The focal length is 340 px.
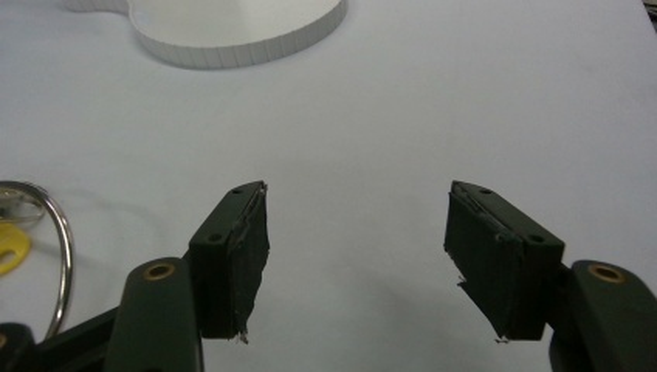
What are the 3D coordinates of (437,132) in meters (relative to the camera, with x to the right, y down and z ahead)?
(0.059, -0.029, 0.181)

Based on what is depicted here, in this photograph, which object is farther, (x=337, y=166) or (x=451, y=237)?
(x=337, y=166)

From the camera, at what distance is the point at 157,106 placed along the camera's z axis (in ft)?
0.672

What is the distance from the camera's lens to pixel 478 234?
8.1 centimetres

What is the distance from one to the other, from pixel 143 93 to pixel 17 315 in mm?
136

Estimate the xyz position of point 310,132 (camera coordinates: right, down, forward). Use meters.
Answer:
(-0.009, -0.029, 0.185)

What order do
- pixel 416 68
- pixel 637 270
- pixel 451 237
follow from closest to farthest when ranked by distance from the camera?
pixel 451 237
pixel 637 270
pixel 416 68

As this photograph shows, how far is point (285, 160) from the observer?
174mm

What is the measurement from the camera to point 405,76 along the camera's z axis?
0.692 feet

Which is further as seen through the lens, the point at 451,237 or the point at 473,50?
the point at 473,50

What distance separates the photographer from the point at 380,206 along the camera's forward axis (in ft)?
0.508

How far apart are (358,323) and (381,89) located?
5.39 inches

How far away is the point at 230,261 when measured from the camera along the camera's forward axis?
2.71 inches

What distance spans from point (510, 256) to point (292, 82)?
17.4cm

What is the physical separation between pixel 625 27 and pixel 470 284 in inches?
10.39

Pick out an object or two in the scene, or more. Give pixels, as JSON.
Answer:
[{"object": "ring", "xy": [55, 256]}]

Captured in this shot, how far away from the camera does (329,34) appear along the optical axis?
0.243 metres

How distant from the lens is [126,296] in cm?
6.0
